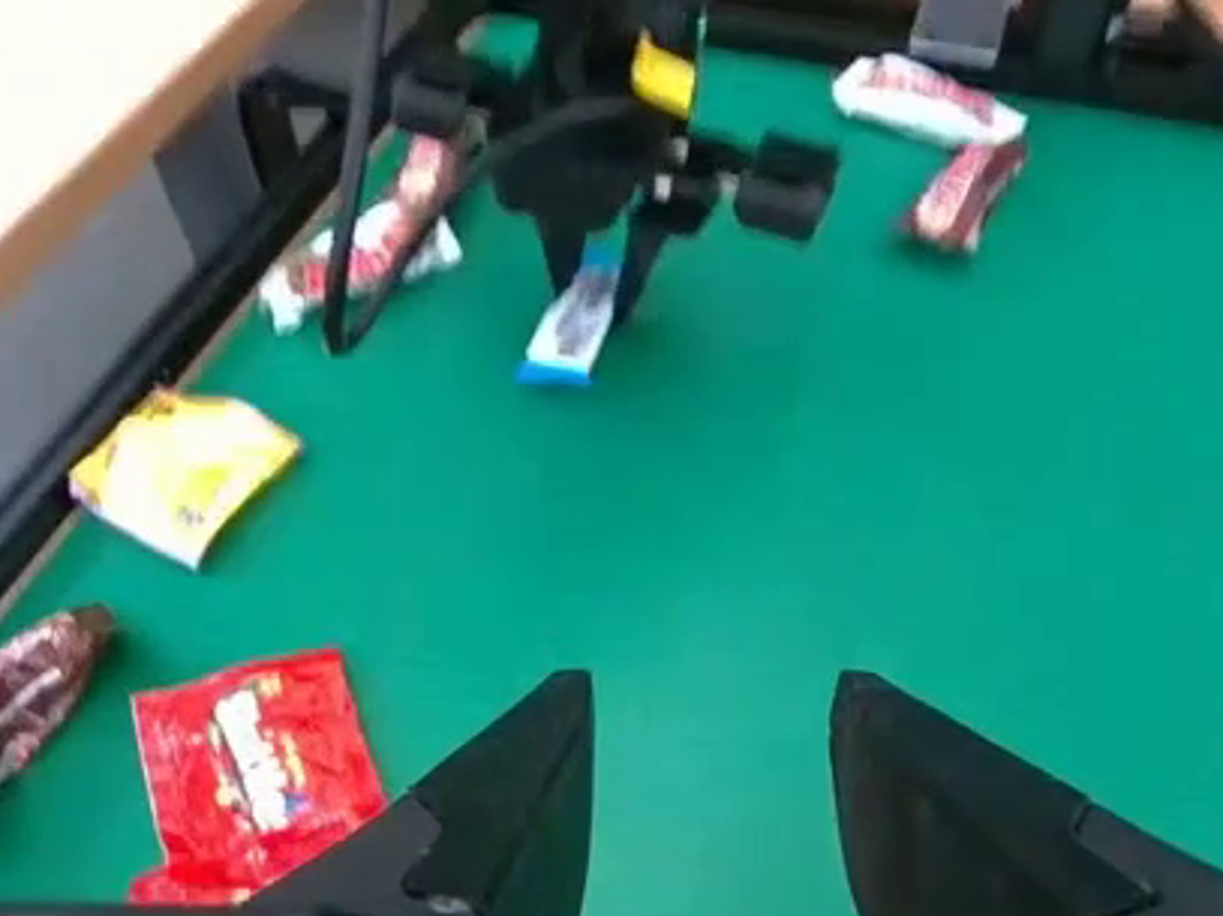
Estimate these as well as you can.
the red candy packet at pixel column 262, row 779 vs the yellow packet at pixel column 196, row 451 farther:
yellow packet
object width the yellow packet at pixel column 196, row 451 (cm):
7.2
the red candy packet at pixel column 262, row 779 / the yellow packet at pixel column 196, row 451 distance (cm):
15.0
